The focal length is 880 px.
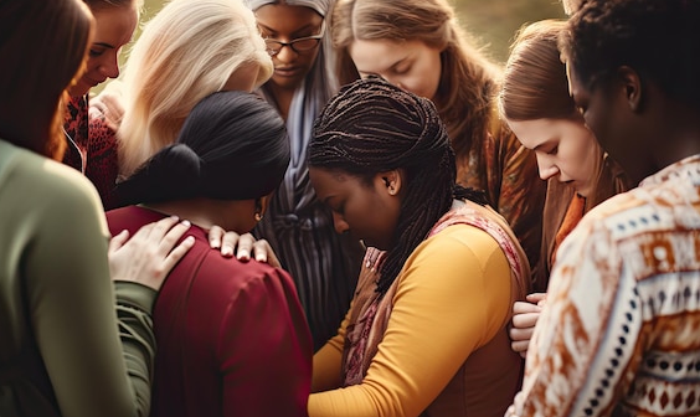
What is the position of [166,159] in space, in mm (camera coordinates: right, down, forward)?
(-321, -86, 1539)

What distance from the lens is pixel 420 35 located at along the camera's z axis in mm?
2562

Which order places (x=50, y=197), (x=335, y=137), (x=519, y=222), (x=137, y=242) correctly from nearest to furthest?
(x=50, y=197), (x=137, y=242), (x=335, y=137), (x=519, y=222)

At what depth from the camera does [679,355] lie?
1246 mm

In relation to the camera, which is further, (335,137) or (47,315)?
(335,137)

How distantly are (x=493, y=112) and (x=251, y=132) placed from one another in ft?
3.79

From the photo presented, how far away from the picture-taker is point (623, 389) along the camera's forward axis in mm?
1269

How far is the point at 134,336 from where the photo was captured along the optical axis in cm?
138

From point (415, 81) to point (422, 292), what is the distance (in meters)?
0.92

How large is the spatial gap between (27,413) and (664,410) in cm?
93

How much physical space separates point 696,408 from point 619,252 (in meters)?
0.28

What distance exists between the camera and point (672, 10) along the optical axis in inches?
49.7

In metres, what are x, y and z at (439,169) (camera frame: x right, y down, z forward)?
(0.20, -0.09, 1.95)

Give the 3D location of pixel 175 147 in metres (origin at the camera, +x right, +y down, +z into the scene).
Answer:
(-0.31, -0.11, 1.55)

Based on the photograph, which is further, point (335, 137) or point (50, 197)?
point (335, 137)

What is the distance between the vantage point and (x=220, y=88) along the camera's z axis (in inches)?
82.3

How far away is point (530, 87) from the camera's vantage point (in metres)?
2.07

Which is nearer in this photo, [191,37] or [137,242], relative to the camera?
[137,242]

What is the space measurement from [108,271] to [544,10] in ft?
9.61

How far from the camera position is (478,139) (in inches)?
100

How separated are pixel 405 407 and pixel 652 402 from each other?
0.61 m

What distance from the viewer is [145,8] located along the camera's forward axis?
3.38 m

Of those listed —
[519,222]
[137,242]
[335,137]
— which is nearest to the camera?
[137,242]
